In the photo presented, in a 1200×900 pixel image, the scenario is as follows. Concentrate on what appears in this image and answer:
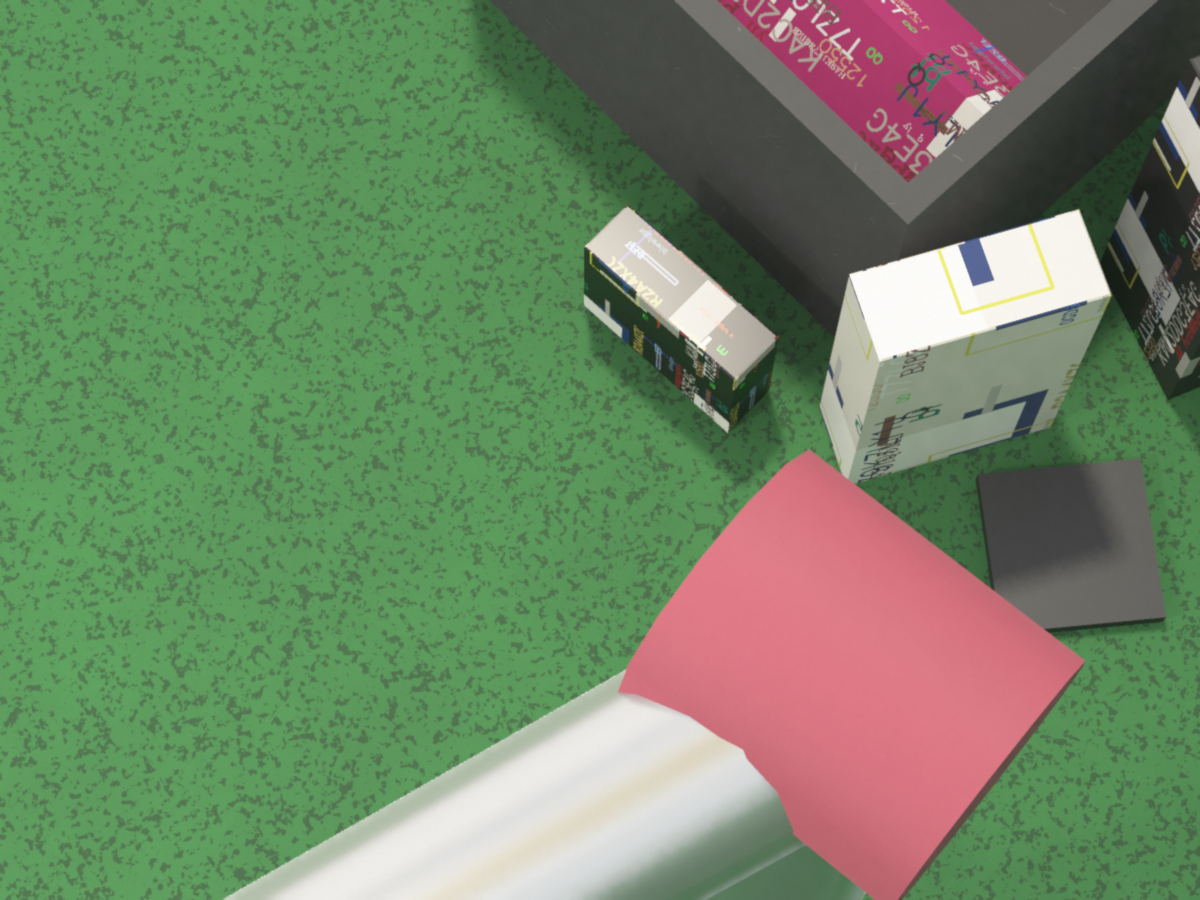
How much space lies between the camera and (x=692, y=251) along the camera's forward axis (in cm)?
132.5

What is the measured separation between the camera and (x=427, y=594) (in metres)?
1.276

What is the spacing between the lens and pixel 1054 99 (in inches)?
46.12

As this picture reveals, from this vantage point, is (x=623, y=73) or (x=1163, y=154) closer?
(x=1163, y=154)

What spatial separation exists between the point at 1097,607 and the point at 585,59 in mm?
326

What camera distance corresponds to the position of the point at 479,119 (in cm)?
134.4

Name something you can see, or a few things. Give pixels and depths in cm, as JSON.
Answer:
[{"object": "box", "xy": [678, 318], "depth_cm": 124.0}]

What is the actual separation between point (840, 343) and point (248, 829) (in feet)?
1.045

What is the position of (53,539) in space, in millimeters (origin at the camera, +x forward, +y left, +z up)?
(1283, 235, -38)

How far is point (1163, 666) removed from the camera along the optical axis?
126.7 centimetres

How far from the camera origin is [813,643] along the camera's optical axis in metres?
0.693

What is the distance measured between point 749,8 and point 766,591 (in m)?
0.624

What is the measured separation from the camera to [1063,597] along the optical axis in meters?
1.268

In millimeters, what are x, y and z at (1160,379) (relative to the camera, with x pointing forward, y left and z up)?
(1301, -244, 31)

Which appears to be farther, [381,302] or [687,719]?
[381,302]

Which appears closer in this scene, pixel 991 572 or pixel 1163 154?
pixel 1163 154

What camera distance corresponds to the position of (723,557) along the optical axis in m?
0.699

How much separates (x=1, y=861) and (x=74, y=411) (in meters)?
0.198
